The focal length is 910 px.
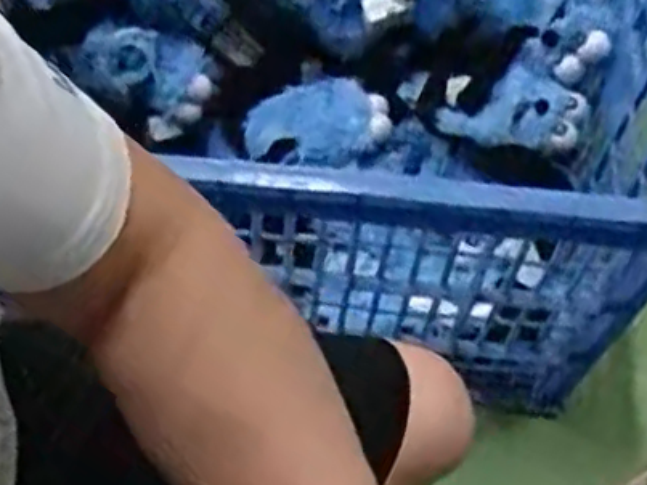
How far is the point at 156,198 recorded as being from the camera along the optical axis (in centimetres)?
40.9

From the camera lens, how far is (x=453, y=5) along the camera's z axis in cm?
120.4

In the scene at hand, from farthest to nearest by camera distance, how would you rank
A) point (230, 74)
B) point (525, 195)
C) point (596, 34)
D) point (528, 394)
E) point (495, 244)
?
point (230, 74) > point (528, 394) > point (596, 34) > point (495, 244) > point (525, 195)

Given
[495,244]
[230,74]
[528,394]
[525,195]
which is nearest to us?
[525,195]

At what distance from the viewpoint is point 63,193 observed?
1.102ft

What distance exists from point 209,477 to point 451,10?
946 mm

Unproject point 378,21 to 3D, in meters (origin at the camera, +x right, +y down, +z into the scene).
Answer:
(0.069, -0.280, 1.151)

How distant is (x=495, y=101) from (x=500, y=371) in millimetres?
316

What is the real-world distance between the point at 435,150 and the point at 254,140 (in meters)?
0.240

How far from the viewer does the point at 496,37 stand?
3.668 feet

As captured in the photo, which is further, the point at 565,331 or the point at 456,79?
the point at 456,79

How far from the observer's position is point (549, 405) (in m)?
1.088

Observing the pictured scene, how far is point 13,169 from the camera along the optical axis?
0.322m

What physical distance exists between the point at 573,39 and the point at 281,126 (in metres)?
0.379

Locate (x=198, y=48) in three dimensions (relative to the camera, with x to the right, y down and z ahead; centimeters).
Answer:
(-16.6, -25.6, 120.2)

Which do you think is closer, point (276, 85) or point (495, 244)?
point (495, 244)

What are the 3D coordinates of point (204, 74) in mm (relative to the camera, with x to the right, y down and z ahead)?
(-159, -224, 1210)

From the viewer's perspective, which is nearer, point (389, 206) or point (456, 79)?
point (389, 206)

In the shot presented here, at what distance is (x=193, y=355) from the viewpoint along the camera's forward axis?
40.0 cm

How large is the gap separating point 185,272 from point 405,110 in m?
0.797

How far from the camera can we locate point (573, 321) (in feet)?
2.990

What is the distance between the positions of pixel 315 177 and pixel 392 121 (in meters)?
0.444

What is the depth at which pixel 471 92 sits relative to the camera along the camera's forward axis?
44.59 inches
